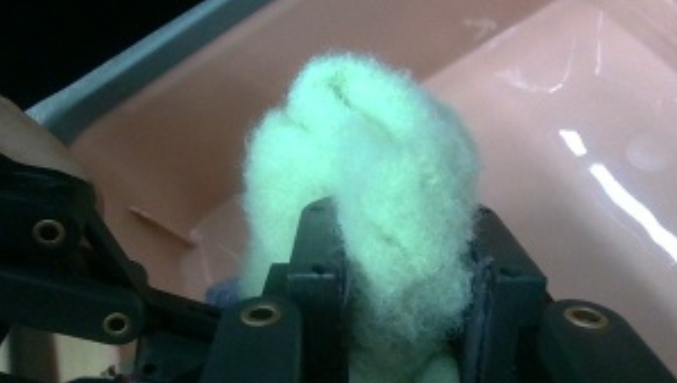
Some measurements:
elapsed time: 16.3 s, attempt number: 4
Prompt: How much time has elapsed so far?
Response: The elapsed time is 16.3 s.

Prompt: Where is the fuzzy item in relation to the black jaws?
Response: The fuzzy item is held between the two black jaws.

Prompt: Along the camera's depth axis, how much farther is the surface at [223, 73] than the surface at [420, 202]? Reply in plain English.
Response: The difference in camera distance, the surface at [223, 73] minus the surface at [420, 202], is 4.5 inches.

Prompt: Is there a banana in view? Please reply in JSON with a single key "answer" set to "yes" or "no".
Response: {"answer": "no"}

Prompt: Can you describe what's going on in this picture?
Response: A black robotic gripper is holding a fluffy, pale greenish-white piece of soft material between its jaws. Behind it is a smooth, shiny pinkish container with bright reflections on its surface. The top left corner of the scene is dark.

